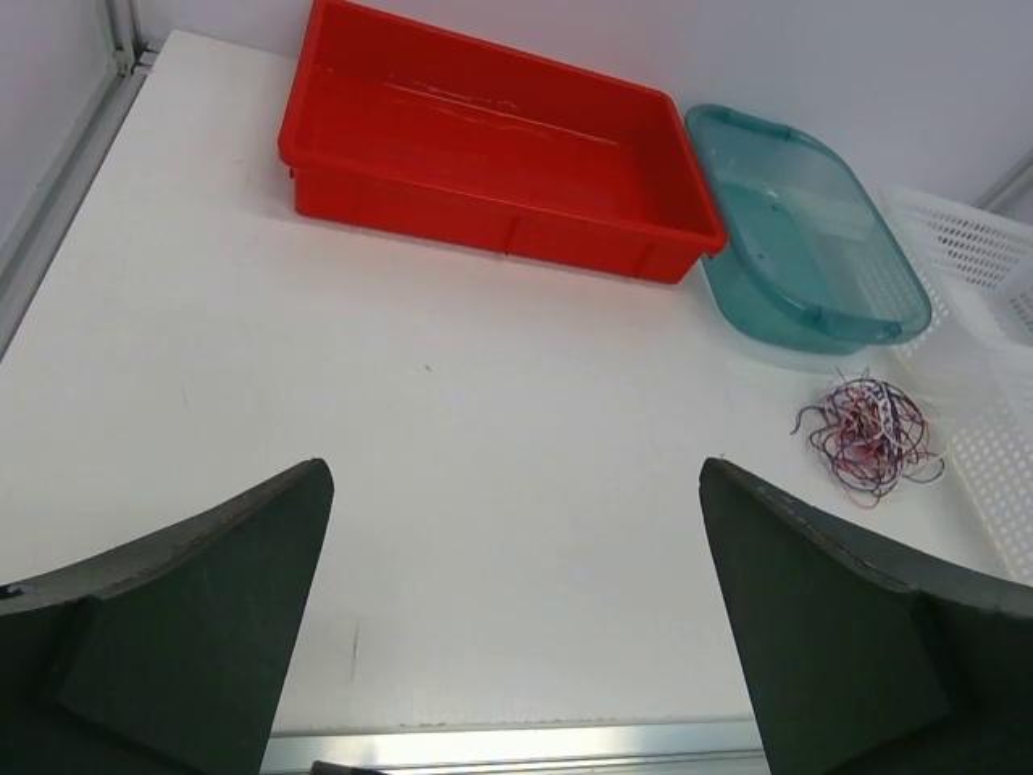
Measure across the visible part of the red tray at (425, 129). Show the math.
True size ≈ 43.8 cm
Opposite edges: (290, 98), (714, 207)
Apparent size = sqrt((714 - 290)^2 + (207 - 98)^2) = 438 px
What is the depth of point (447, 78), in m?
0.76
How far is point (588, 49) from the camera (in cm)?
75.7
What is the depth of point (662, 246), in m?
0.64
